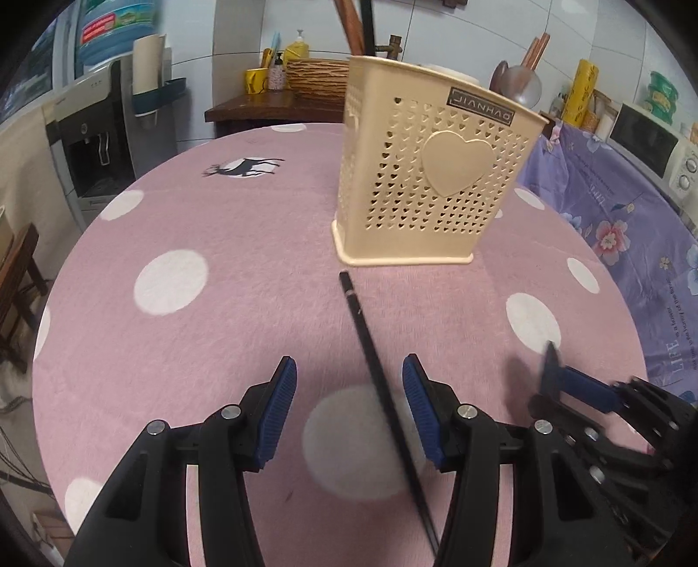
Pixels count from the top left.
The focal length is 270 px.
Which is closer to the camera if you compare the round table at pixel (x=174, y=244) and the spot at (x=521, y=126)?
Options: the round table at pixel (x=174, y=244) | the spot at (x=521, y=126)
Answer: the spot at (x=521, y=126)
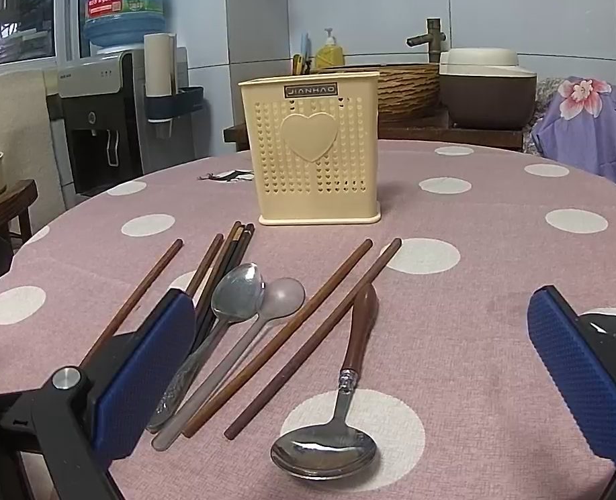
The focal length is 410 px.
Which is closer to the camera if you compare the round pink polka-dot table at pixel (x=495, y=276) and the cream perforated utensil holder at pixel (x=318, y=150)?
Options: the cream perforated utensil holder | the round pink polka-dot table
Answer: the round pink polka-dot table
